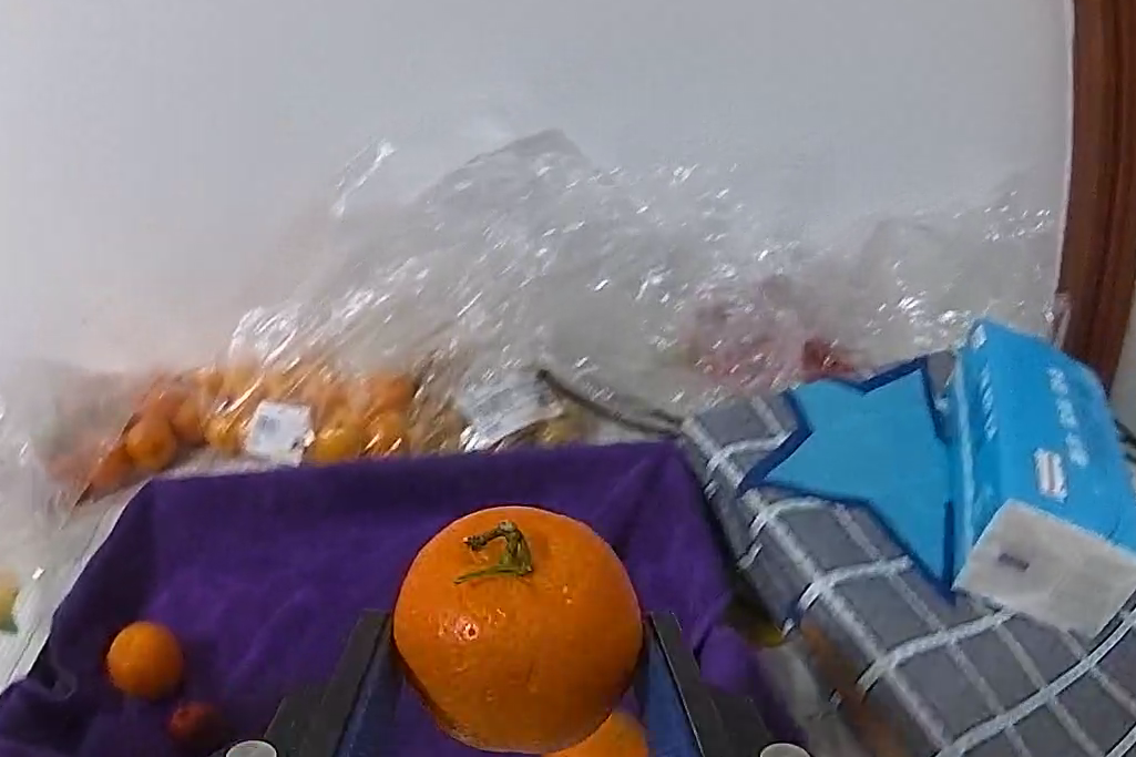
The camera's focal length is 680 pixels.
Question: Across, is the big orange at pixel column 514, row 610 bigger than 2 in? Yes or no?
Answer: no

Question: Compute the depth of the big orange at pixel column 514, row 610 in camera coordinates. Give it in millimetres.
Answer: about 101 mm

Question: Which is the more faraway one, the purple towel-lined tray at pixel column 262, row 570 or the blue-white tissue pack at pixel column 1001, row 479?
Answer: the purple towel-lined tray

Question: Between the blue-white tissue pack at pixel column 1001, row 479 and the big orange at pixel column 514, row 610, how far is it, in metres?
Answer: about 0.230 m

